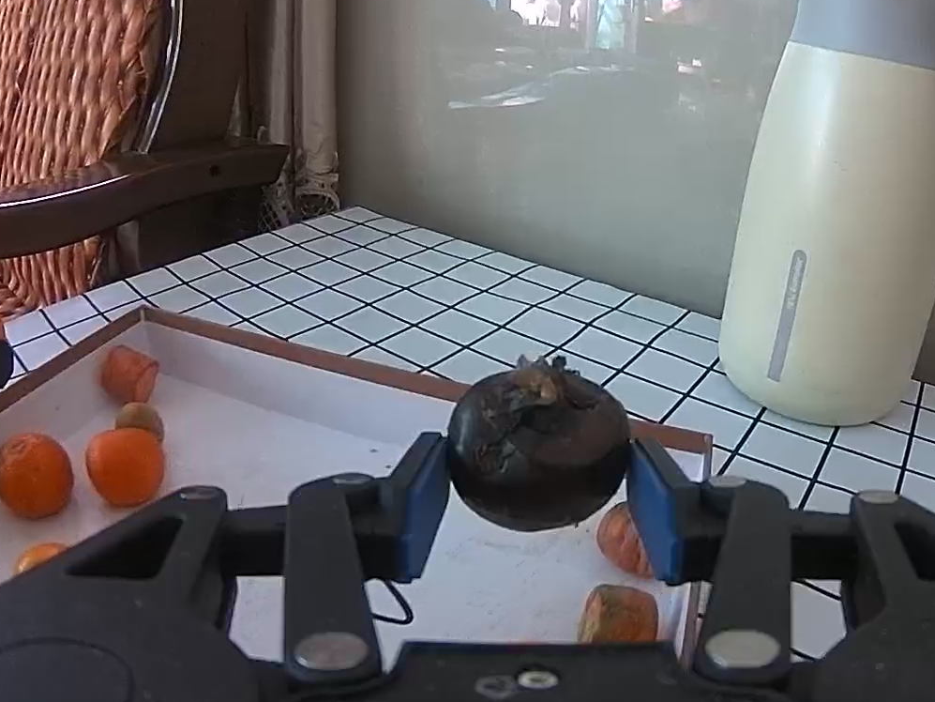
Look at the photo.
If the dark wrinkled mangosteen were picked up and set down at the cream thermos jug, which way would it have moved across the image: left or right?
right
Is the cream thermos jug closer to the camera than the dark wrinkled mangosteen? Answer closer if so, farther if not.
farther
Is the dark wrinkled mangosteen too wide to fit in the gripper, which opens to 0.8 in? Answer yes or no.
yes
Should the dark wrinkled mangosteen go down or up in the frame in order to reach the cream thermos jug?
up
